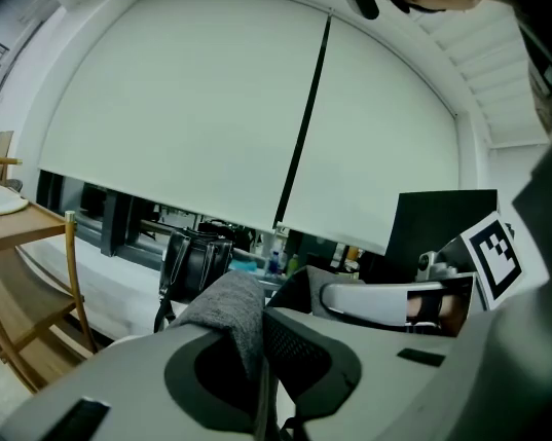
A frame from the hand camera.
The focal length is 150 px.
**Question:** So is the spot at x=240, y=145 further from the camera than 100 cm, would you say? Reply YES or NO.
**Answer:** NO

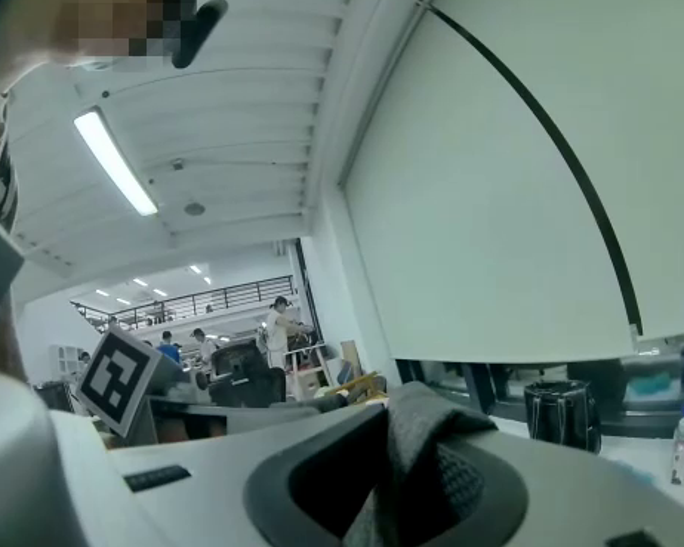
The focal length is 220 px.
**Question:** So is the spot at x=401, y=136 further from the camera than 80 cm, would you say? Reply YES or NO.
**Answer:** YES

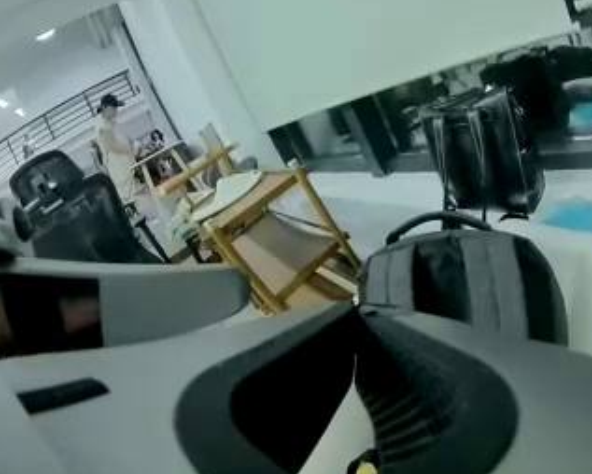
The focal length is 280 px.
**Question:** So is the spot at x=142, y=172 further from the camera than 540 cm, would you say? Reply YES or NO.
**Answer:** NO

